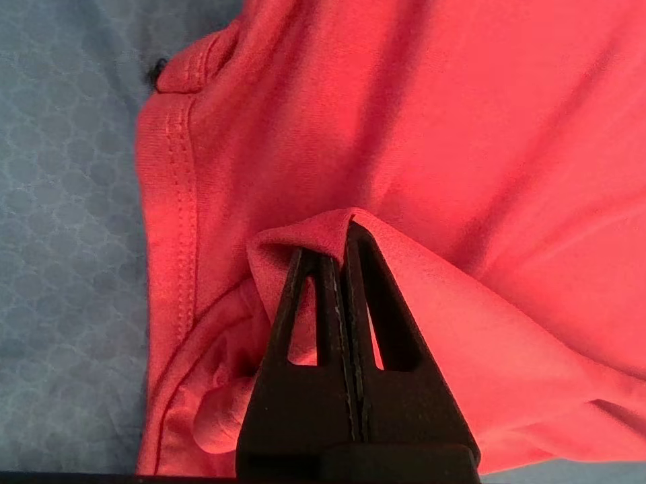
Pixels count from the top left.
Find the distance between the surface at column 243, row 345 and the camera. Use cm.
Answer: 12.8 centimetres or so.
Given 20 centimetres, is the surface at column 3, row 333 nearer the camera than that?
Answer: Yep
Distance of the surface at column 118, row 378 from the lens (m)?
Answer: About 0.138 metres.
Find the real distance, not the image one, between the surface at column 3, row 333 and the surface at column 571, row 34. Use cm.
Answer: My estimate is 20.5 centimetres.
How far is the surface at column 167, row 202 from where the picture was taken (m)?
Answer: I'd say 0.126 metres.
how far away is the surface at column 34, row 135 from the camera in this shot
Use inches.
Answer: I'd say 4.4 inches.
